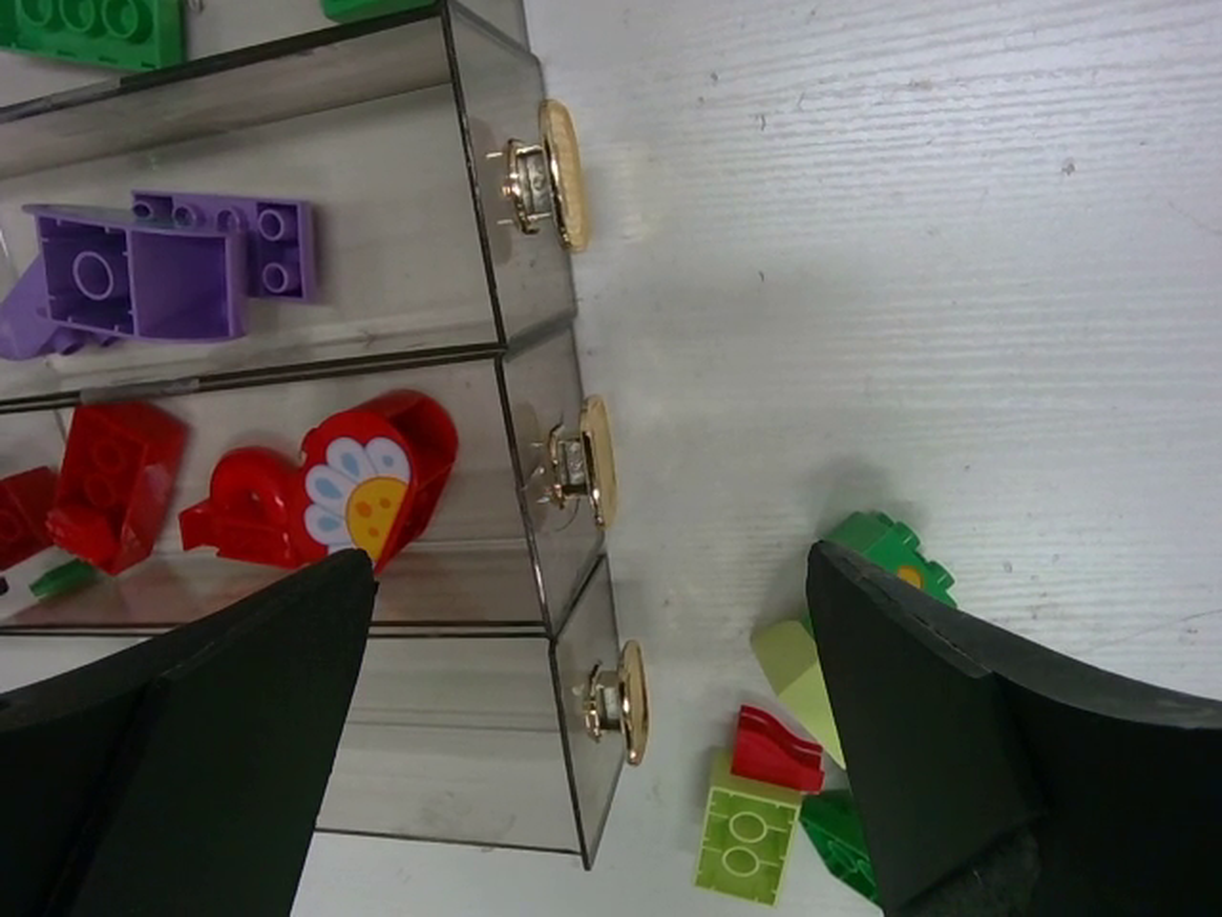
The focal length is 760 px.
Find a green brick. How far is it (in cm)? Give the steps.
Pixel: (749, 812)
Edge pixels: (706, 818), (791, 839)
Span in the image = sqrt((791 - 706)**2 + (839 - 818)**2) = 88 px
True span ~ 3.1 cm
Distance from the camera = focal length * true span / span in the image = 760 * 3.1 / 88 = 26.8 cm
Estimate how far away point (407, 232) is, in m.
0.253
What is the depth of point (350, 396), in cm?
27.7
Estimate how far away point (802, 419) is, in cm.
24.3
